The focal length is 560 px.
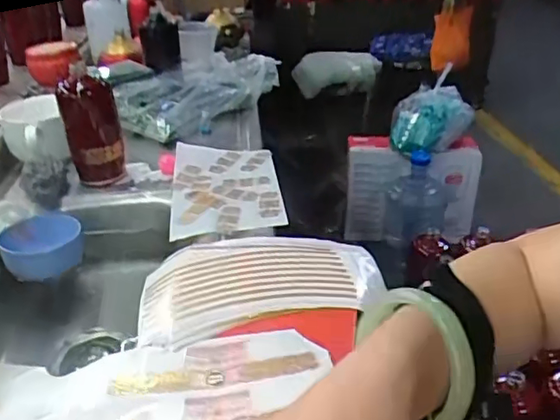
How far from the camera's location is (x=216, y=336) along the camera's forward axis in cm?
56.3

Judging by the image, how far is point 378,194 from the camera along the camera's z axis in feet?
7.072

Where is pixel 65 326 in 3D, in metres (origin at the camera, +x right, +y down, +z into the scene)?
(-0.305, 0.165, 0.790)

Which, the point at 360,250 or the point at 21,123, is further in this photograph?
the point at 21,123

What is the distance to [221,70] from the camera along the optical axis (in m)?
1.309

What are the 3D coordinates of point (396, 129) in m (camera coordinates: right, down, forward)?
(0.413, -0.285, 1.980)

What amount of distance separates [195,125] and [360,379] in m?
0.902

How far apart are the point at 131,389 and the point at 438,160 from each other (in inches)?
65.25

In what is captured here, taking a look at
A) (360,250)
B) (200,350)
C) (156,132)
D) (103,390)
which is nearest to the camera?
(103,390)

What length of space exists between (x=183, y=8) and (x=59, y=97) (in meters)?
1.172

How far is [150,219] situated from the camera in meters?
0.874

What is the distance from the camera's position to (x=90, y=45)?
1.570 meters

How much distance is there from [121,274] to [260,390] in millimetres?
405

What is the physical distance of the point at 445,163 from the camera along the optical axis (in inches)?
76.22

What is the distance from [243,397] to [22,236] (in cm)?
50.3

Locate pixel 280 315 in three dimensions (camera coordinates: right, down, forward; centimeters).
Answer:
(0.0, 11.1, 58.7)

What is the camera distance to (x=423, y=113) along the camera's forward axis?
6.924 feet

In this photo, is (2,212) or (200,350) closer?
(200,350)

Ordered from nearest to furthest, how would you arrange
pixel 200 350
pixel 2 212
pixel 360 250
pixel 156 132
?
1. pixel 200 350
2. pixel 360 250
3. pixel 2 212
4. pixel 156 132

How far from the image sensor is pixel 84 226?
2.882 ft

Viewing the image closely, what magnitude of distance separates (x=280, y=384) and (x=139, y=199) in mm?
452

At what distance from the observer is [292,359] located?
0.528m

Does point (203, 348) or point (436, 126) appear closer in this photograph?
point (203, 348)
